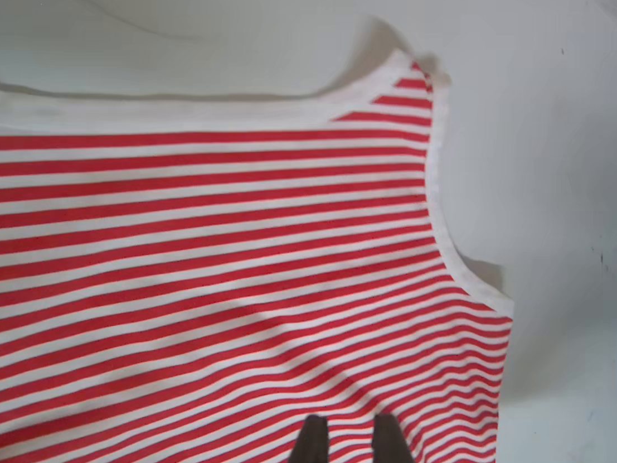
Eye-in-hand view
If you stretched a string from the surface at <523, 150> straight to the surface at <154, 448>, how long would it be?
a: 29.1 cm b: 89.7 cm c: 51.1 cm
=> a
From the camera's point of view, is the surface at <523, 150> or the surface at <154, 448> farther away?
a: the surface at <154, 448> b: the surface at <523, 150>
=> b
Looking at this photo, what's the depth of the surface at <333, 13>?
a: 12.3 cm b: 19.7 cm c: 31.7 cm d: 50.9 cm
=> b
